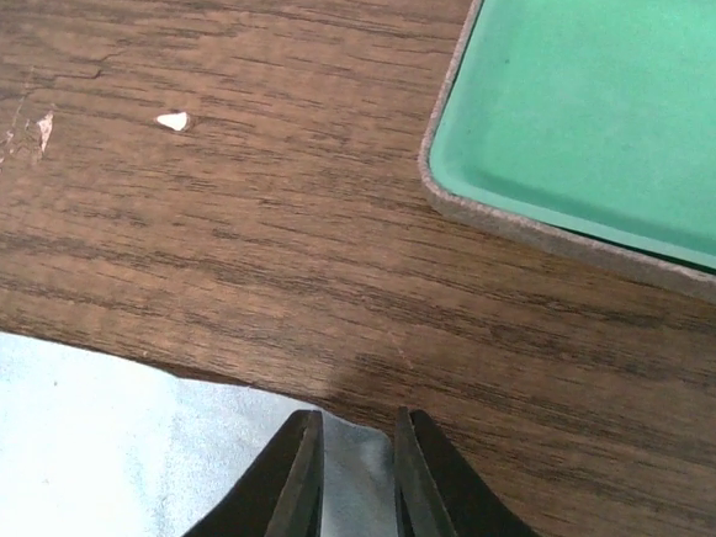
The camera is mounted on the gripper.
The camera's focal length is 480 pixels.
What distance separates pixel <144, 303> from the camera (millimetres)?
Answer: 112mm
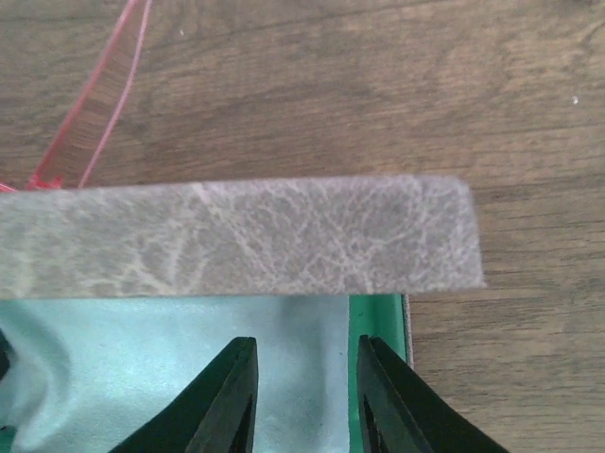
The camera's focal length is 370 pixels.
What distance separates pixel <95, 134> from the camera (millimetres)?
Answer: 154mm
